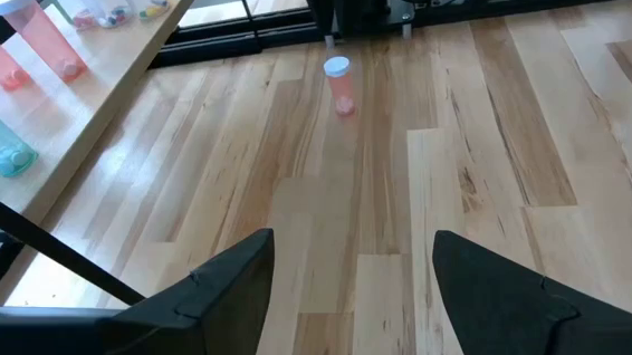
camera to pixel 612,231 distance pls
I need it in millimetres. Roughly 257 millimetres
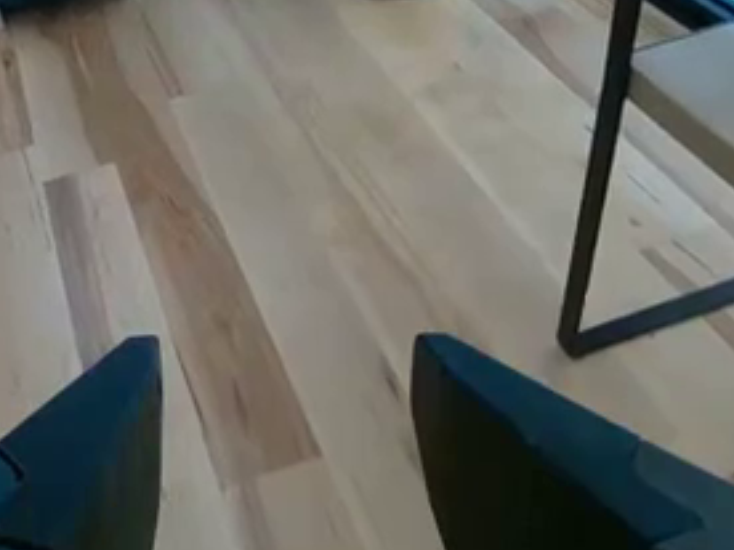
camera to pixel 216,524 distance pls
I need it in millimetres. Roughly 336 millimetres
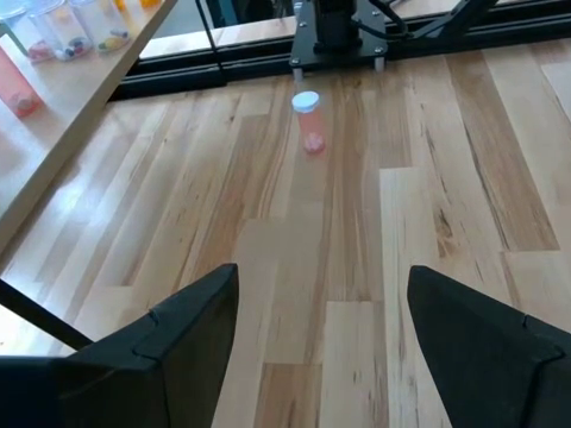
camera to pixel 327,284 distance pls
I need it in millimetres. Roughly 306 millimetres
